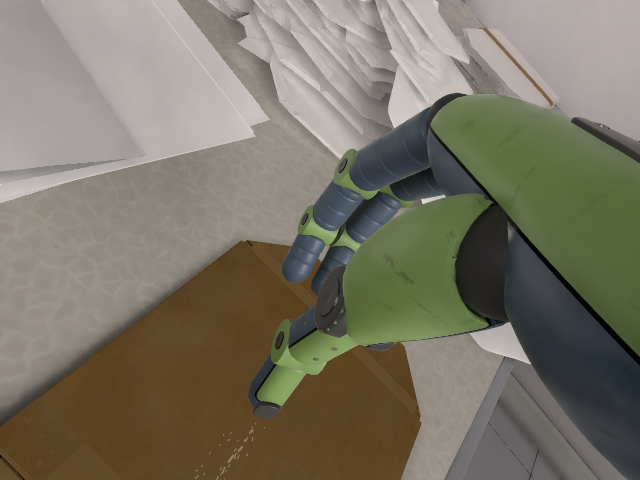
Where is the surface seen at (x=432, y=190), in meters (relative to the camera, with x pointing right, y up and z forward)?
(0.042, 0.019, 0.164)

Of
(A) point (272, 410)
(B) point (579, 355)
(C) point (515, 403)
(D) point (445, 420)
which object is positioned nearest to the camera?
(B) point (579, 355)

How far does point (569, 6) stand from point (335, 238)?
1070 millimetres

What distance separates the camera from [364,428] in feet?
0.891

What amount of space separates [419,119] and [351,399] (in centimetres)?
20.1

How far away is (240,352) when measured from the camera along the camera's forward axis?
253 millimetres

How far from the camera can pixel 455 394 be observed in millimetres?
335

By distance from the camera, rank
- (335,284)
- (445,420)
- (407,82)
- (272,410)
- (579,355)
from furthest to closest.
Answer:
(407,82) > (445,420) > (272,410) > (335,284) > (579,355)

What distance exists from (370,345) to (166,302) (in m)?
0.156

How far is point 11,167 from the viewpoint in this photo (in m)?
0.223

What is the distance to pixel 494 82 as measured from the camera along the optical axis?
28.88 inches

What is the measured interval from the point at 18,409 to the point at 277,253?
0.170m

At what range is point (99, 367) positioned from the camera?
0.208 meters

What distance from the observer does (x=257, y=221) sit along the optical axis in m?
0.318

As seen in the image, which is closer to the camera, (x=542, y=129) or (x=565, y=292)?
(x=565, y=292)

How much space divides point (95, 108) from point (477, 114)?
0.865ft

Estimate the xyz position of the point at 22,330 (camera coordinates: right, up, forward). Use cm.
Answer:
(-13.8, -4.2, 20.3)

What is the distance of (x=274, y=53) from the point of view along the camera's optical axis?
414 mm

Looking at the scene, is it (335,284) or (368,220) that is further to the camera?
(368,220)

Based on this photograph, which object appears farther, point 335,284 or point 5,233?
point 5,233

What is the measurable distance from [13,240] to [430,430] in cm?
27.9

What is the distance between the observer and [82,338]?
21.5cm

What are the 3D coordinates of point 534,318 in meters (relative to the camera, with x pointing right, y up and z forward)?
(0.032, -0.012, 0.065)
